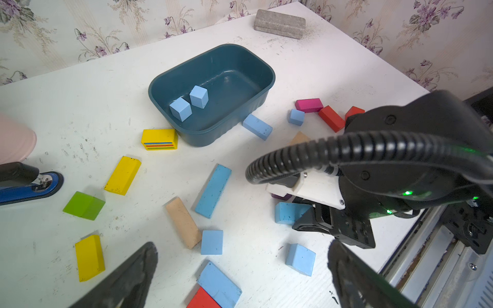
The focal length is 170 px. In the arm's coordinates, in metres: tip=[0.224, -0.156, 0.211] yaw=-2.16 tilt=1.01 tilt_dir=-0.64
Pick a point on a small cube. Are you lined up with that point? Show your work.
Small cube: pixel (296, 116)
Where the gripper would land if it went straight down: (235, 258)
Error right in the picture ~ 0.133 m
Error up in the picture ~ 0.258 m
Picture right, in the arm's axes = (cos(yaw), sin(yaw)) = (cos(-2.16), sin(-2.16)) = (-0.556, -0.831)
Picture up, in the arm's axes = (-sin(yaw), cos(yaw)) = (0.831, -0.556)
Move = error right * picture right + error up * picture up = 0.133 * (-0.556, -0.831) + 0.258 * (0.831, -0.556) = (0.140, -0.254) m
New position = tip + move = (0.224, -0.156) + (0.140, -0.254) = (0.364, -0.410) m
Length of the move = sqrt(0.140**2 + (-0.254)**2) = 0.290 m
Lined up (within 0.02 m)? 0.290 >= 0.02, so no
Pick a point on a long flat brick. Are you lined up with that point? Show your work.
Long flat brick: pixel (212, 190)
Where the gripper would land if it went straight down: (235, 258)
Error right in the picture ~ -0.040 m
Error up in the picture ~ 0.094 m
Picture right, in the arm's axes = (cos(yaw), sin(yaw)) = (cos(-2.16), sin(-2.16)) = (-0.556, -0.831)
Picture up, in the arm's axes = (-sin(yaw), cos(yaw)) = (0.831, -0.556)
Move = error right * picture right + error up * picture up = -0.040 * (-0.556, -0.831) + 0.094 * (0.831, -0.556) = (0.100, -0.019) m
New position = tip + move = (0.224, -0.156) + (0.100, -0.019) = (0.324, -0.175) m
Length of the move = sqrt(0.100**2 + (-0.019)**2) = 0.102 m
Lined up (within 0.02 m)? 0.102 >= 0.02, so no
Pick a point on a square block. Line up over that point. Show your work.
Square block: pixel (211, 242)
Where the gripper would land if it went straight down: (235, 258)
Error right in the picture ~ -0.034 m
Error up in the picture ~ 0.017 m
Picture right, in the arm's axes = (cos(yaw), sin(yaw)) = (cos(-2.16), sin(-2.16)) = (-0.556, -0.831)
Picture up, in the arm's axes = (-sin(yaw), cos(yaw)) = (0.831, -0.556)
Move = error right * picture right + error up * picture up = -0.034 * (-0.556, -0.831) + 0.017 * (0.831, -0.556) = (0.033, 0.019) m
New position = tip + move = (0.224, -0.156) + (0.033, 0.019) = (0.257, -0.137) m
Length of the move = sqrt(0.033**2 + 0.019**2) = 0.038 m
Lined up already (within 0.02 m)? 0.038 >= 0.02, so no
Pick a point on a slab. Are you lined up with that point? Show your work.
Slab: pixel (219, 284)
Where the gripper would land if it went straight down: (235, 258)
Error right in the picture ~ -0.020 m
Error up in the picture ~ -0.030 m
Picture right, in the arm's axes = (cos(yaw), sin(yaw)) = (cos(-2.16), sin(-2.16)) = (-0.556, -0.831)
Picture up, in the arm's axes = (-sin(yaw), cos(yaw)) = (0.831, -0.556)
Move = error right * picture right + error up * picture up = -0.020 * (-0.556, -0.831) + (-0.030) * (0.831, -0.556) = (-0.014, 0.033) m
New position = tip + move = (0.224, -0.156) + (-0.014, 0.033) = (0.210, -0.123) m
Length of the move = sqrt((-0.014)**2 + 0.033**2) = 0.036 m
Lined up (within 0.02 m)? 0.036 >= 0.02, so no
